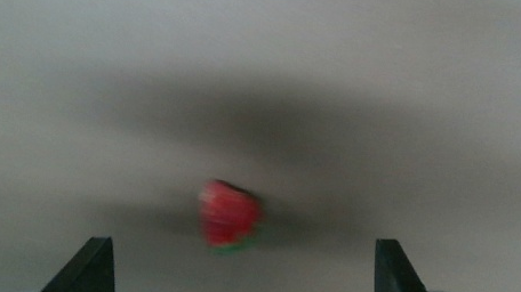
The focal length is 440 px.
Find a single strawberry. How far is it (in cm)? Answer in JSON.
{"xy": [230, 215], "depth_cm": 23.6}
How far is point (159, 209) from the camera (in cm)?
23.9
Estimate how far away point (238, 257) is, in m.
0.249
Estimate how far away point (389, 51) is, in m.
0.241
